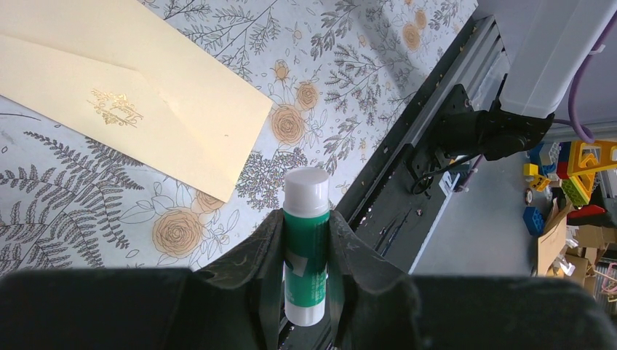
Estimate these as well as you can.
Say the depth of the point at (447, 104). Round it.
Maybe 49 centimeters.
Check if the point at (142, 109) is closer to camera than the point at (244, 52).
yes
Could you check if the point at (481, 100) is closer to the camera than 40 centimeters?
no
depth of the point at (369, 205)
Round it.
The depth is 40 centimeters.
Estimate the real-world distance between the point at (481, 100) and the point at (142, 109). Round it.
57 centimeters or so.
Work out how far the point at (447, 104) is from the point at (369, 205). Round it.
Looks like 23 centimeters.
How far away does the point at (67, 252) sit from the point where this was shot? Round it.
Looks like 21 centimeters.
